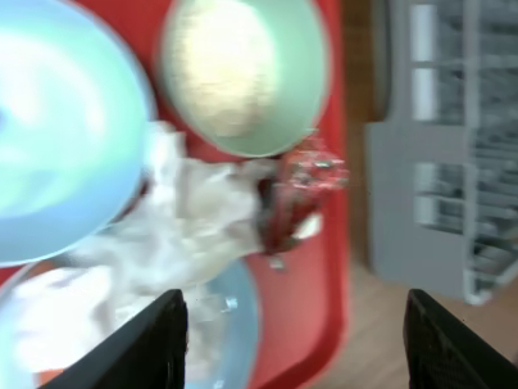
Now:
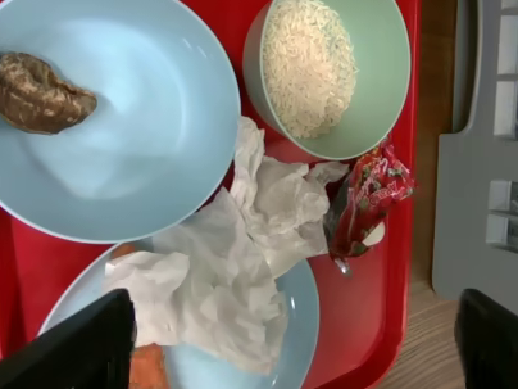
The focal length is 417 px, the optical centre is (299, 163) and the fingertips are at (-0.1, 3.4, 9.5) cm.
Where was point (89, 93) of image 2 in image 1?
out of view
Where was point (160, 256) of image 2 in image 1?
[81, 271]
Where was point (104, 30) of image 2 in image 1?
out of view
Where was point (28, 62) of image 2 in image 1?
out of view
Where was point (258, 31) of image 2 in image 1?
[168, 31]
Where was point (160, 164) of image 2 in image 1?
[72, 176]
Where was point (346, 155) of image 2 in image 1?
[269, 152]
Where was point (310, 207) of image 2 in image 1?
[239, 206]
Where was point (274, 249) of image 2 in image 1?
[202, 252]
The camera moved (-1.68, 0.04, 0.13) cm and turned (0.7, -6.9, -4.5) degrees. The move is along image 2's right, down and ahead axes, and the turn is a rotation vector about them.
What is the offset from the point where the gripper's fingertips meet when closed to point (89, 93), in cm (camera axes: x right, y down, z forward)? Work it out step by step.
Match in image 1: out of view, so can't triangulate
Estimated depth ≈ 20.5 cm
Right of the camera = (x - centre x) * depth / focal length = (89 - 299) * 20.5 / 417 = -10.3 cm
Down from the camera = (y - centre y) * depth / focal length = (93 - 163) * 20.5 / 417 = -3.4 cm
From the fingertips = (right, down, depth) - fingertips = (-10.3, -3.4, 20.5) - (-0.1, 3.4, 9.5) = (-10.2, -6.8, 11.0) cm
Is that point where the fingertips would close? no
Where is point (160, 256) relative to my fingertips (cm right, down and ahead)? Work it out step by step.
Match in image 1: (81, 271)
Lens distortion: small, but the point shifts too little to triangulate reliably
Estimated depth ≈ 22.2 cm
Right of the camera = (x - centre x) * depth / focal length = (160 - 299) * 22.2 / 417 = -7.4 cm
Down from the camera = (y - centre y) * depth / focal length = (256 - 163) * 22.2 / 417 = 5.0 cm
From the fingertips = (right, down, depth) - fingertips = (-7.4, 5.0, 22.2) - (-0.1, 3.4, 9.5) = (-7.3, 1.6, 12.7) cm
Is that point where the fingertips would close? no
